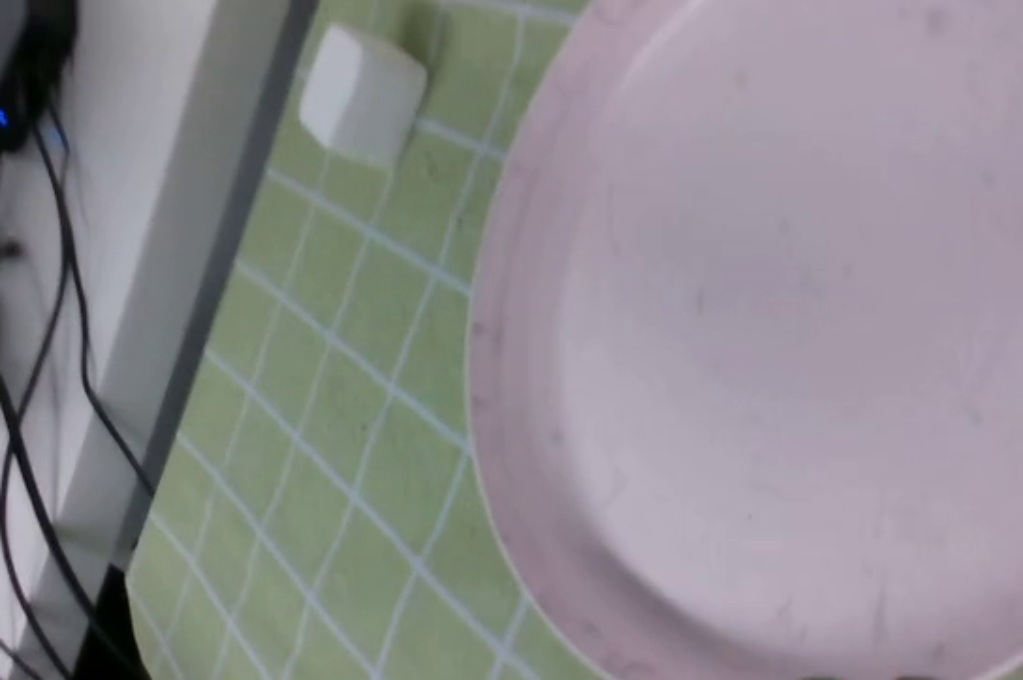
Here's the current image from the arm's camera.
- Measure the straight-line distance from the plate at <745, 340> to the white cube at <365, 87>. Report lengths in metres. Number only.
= 0.169
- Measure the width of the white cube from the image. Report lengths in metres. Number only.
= 0.038
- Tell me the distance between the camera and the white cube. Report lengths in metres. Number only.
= 0.363
